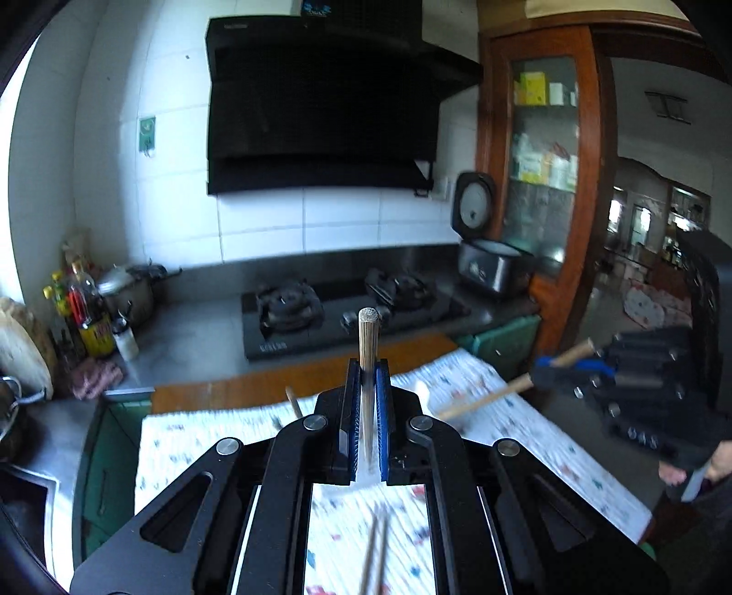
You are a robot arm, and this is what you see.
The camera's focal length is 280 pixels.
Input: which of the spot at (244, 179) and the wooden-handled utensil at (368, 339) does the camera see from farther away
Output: the spot at (244, 179)
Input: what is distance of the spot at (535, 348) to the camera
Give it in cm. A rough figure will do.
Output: 111 cm
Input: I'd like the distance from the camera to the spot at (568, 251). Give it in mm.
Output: 908 mm
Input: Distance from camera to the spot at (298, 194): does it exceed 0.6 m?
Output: yes
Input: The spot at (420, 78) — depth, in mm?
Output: 812 mm
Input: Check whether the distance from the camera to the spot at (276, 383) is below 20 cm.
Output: no
